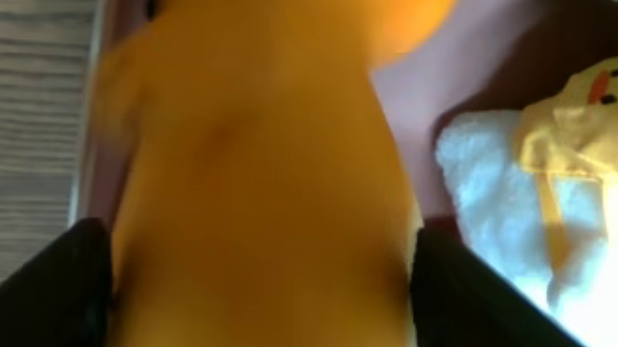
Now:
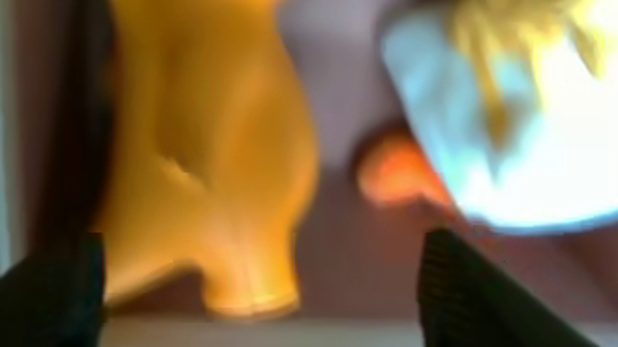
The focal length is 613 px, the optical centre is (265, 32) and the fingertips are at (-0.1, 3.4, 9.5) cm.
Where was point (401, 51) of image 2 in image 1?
[458, 155]
